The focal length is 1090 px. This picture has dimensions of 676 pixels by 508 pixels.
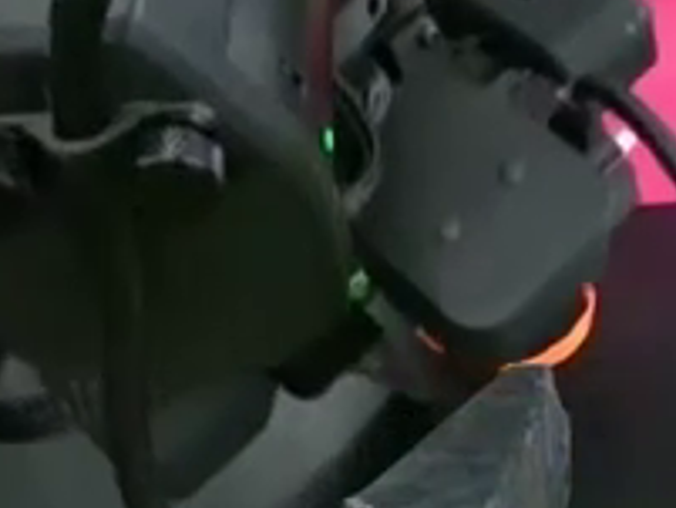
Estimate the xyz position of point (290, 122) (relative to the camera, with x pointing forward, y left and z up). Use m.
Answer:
(0.166, 0.006, 0.019)

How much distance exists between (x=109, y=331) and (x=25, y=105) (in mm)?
41

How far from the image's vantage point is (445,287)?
0.230m

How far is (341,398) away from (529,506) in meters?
0.286

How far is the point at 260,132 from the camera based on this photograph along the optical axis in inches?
6.33

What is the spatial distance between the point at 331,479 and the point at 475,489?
0.893 feet

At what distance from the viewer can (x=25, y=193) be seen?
167 millimetres

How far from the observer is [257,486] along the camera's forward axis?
0.348 metres

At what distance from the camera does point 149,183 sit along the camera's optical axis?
0.162m

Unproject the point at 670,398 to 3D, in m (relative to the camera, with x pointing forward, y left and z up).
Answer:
(0.344, -0.108, -0.047)

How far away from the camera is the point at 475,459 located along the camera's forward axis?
8.3cm

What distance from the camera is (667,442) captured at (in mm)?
332

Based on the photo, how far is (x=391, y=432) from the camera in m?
0.354

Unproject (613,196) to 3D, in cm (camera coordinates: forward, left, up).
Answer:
(23.7, -6.1, 1.3)

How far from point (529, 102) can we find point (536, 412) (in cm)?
16.5

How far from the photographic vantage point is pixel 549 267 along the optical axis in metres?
0.227

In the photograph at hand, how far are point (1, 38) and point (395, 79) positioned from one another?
4.56 inches
